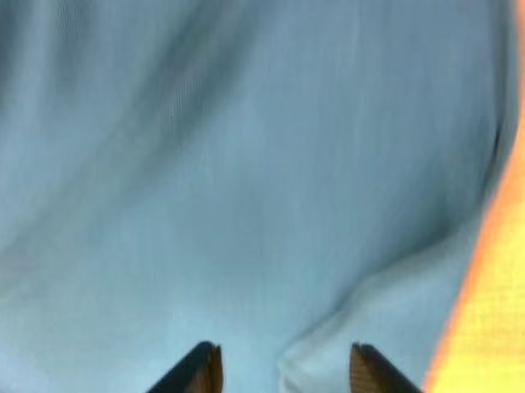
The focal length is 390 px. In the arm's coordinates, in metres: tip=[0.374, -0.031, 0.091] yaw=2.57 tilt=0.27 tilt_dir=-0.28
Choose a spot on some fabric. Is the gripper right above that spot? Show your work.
Fabric: pixel (205, 168)
Where the gripper would land: (343, 187)
Offset right in the image ≈ -0.072 m
Offset up in the image ≈ 0.000 m
Image right, in the arm's axes = (cos(yaw), sin(yaw)) = (cos(2.57), sin(2.57)) = (-0.841, 0.541)
Image up, in the arm's axes = (-sin(yaw), cos(yaw)) = (-0.541, -0.841)
Move = offset right · image right + offset up · image up = -0.072 · (-0.841, 0.541) + 0.000 · (-0.541, -0.841) = (0.061, -0.039) m
Goal = tip + move = (0.374, -0.031) + (0.061, -0.039) = (0.435, -0.070) m
Length of the move = √(0.061² + (-0.039)²) = 0.072 m
Lined up (within 0.02 m)? 0.072 ≥ 0.02, so no
